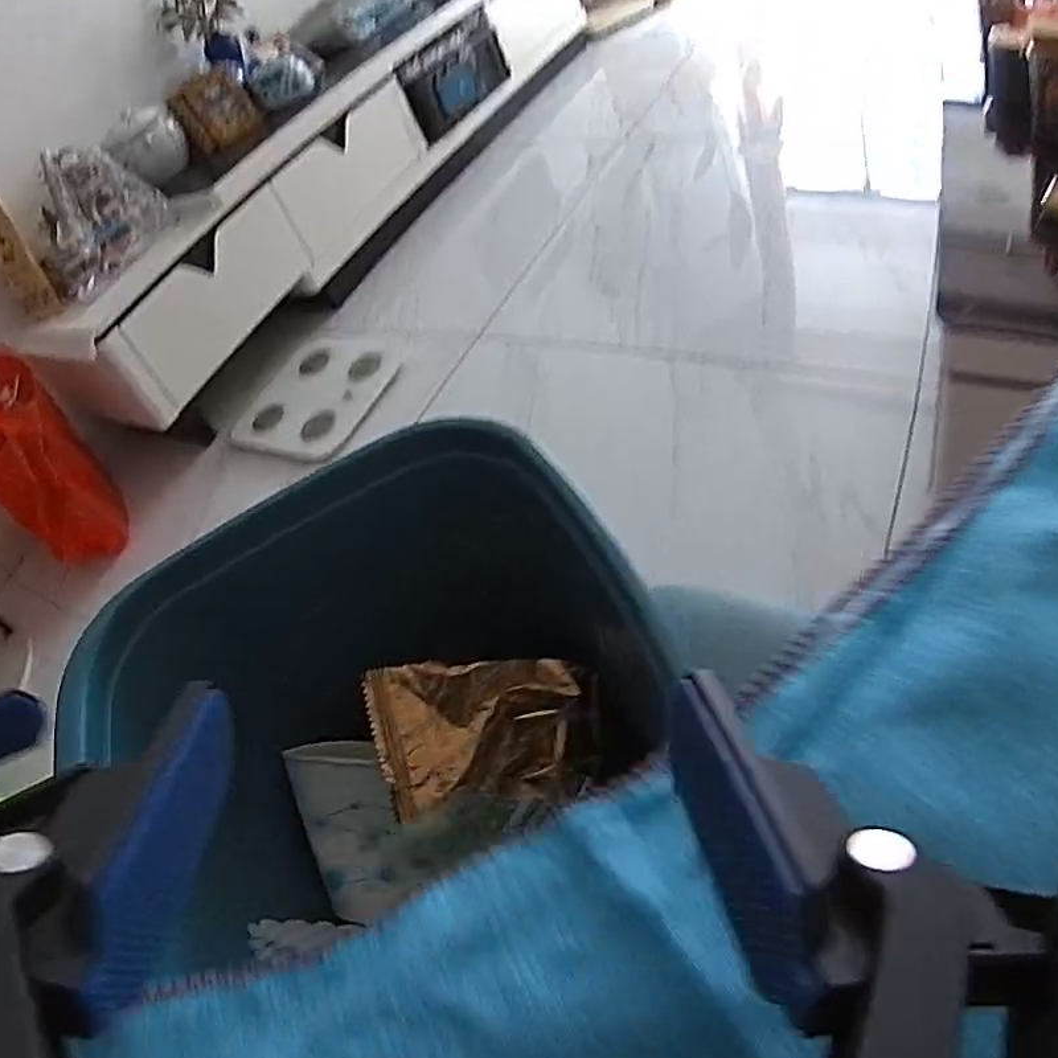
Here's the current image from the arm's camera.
the brown packet at (500, 730) z distance from camera = 28 centimetres
the brown packet at (500, 730) end-to-end length = 8 centimetres
